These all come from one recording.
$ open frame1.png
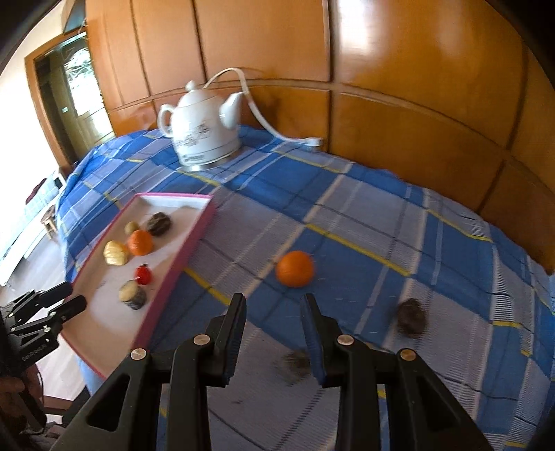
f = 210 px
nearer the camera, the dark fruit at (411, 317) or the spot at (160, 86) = dark fruit at (411, 317)
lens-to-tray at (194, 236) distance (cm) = 28.1
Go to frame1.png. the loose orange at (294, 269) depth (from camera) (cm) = 22.7
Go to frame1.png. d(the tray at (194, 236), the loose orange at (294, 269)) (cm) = 14.7
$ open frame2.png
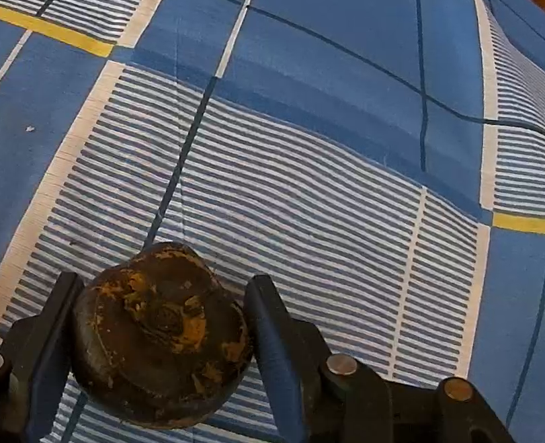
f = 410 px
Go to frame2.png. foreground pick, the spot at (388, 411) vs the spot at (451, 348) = spot at (388, 411)
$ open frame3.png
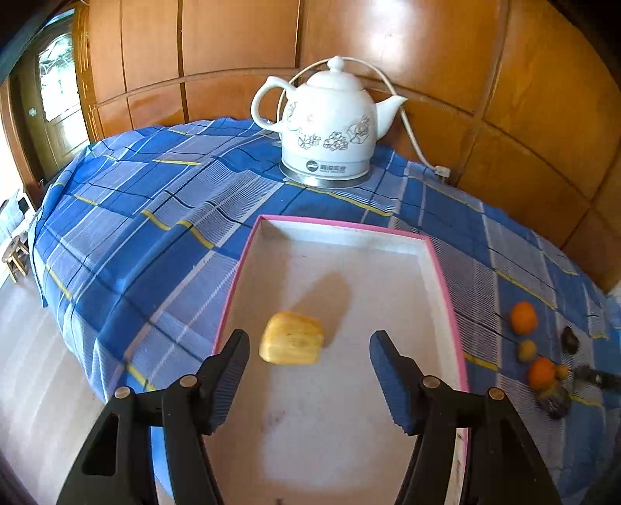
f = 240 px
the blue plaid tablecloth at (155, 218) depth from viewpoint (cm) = 26.3
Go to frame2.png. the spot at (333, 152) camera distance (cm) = 15.4
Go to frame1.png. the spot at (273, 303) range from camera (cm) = 23.4
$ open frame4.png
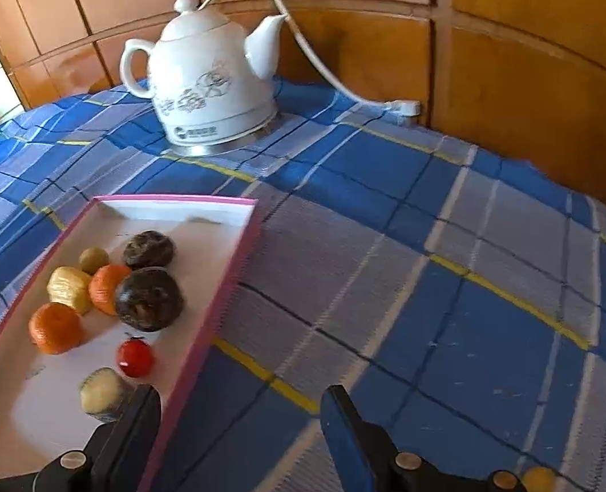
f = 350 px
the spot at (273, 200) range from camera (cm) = 32.5
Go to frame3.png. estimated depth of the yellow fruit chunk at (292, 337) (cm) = 15.9
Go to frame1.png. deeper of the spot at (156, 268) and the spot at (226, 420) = spot at (156, 268)
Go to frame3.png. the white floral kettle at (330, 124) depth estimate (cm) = 26.8
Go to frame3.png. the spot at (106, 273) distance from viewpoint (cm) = 20.3
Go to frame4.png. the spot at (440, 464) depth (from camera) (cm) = 16.6
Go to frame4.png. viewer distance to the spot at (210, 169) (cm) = 37.5
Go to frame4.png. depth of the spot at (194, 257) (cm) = 28.0
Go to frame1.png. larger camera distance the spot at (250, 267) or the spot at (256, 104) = spot at (256, 104)
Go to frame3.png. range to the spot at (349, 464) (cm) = 12.7
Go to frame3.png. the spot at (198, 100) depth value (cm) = 50.3
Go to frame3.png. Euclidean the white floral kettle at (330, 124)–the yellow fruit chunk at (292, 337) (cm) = 26.2
